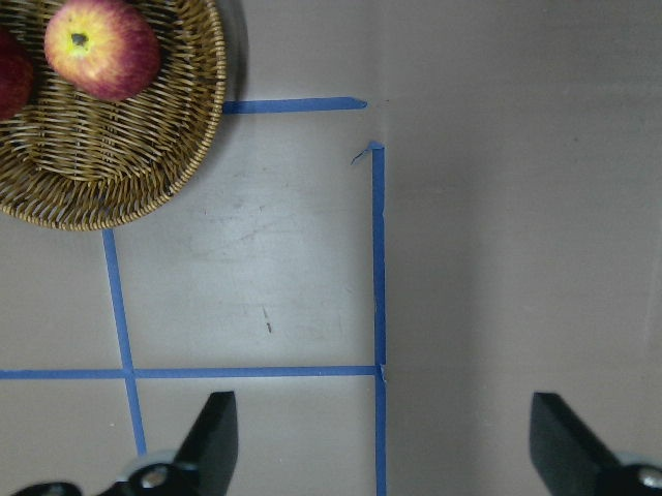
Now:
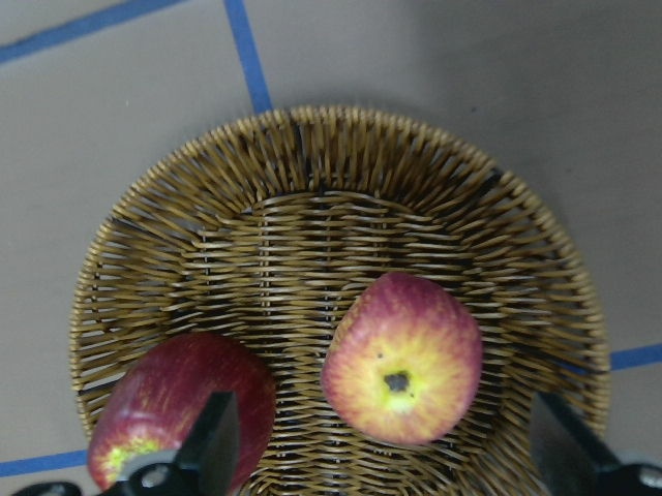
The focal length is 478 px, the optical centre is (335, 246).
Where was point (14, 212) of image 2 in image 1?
out of view
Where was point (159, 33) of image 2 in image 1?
out of view
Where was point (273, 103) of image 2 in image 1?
out of view
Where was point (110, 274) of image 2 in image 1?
out of view
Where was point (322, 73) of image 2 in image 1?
out of view
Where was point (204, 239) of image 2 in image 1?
out of view
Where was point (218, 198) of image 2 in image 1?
out of view
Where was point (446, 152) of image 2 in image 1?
out of view
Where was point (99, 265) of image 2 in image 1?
out of view
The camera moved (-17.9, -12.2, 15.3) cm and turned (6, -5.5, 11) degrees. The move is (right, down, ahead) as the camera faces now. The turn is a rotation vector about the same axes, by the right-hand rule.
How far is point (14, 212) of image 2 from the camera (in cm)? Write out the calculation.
Match in image 1: out of view, so can't triangulate
Estimated depth ≈ 25.7 cm
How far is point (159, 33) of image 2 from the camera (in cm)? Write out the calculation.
Match in image 1: out of view, so can't triangulate
Estimated depth ≈ 23.7 cm
